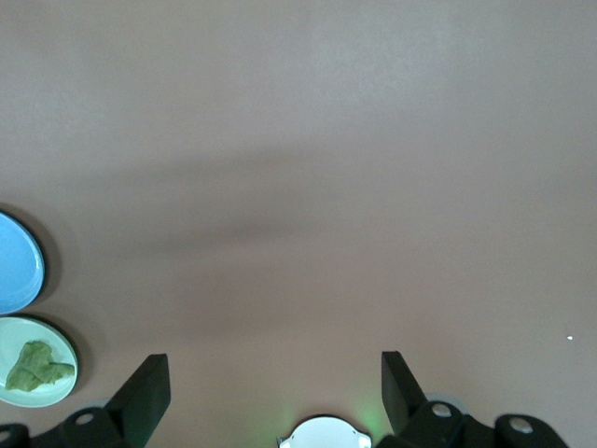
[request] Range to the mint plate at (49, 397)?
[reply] The scene depth at the mint plate at (49, 397) is 68 cm.
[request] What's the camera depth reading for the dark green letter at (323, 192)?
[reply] This photo doesn't show any dark green letter.
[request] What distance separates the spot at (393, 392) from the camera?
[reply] The distance between the lens and the spot at (393, 392) is 13 cm.
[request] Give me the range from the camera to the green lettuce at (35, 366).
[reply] The depth of the green lettuce at (35, 366) is 67 cm.
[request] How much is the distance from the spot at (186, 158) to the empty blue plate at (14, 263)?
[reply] A string stretched from the spot at (186, 158) to the empty blue plate at (14, 263) would measure 35 cm.
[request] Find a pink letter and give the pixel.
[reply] I don't see the pink letter anywhere in the frame.
